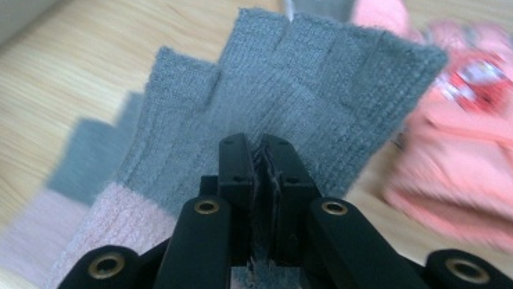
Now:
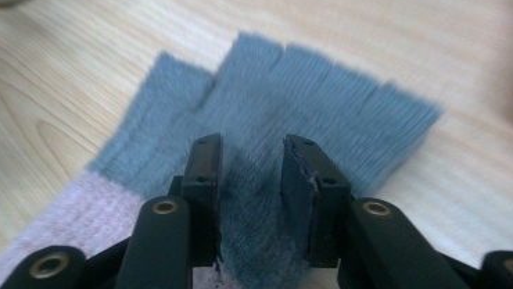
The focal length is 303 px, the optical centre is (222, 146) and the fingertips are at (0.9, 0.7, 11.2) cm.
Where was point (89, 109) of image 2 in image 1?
[27, 146]
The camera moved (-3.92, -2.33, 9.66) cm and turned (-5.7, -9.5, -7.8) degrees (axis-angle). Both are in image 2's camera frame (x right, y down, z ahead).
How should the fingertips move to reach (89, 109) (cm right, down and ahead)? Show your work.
Same point in image 1: (27, 146)
Lens distortion: small
With the camera's turn undone = (27, 146) rotated by (5.7, 9.5, 7.8) degrees = (94, 96)
Shift in y = 96 - 109 = -13 px
Pixels from centre = 96 - 146 = -50 px
Depth = (focal length × move down - pixels from centre × move ahead) / shift = (303 × (-2.33) - (-50) × 9.66) / (-13) = (-705.99 - (-483)) / (-13) = -222.99 / (-13) = 17.2 cm
Right of the camera = (x - centre x) × depth / focal length = (89 - 222) × 17.2 / 303 = -7.5 cm
Down from the camera = (y - centre y) × depth / focal length = (109 - 146) × 17.2 / 303 = -2.1 cm
From the fingertips = (right, down, depth) - fingertips = (-7.5, -2.1, 17.2) - (0.9, 0.7, 11.2) = (-8.4, -2.8, 6.0) cm
Is that point where the fingertips would close? no
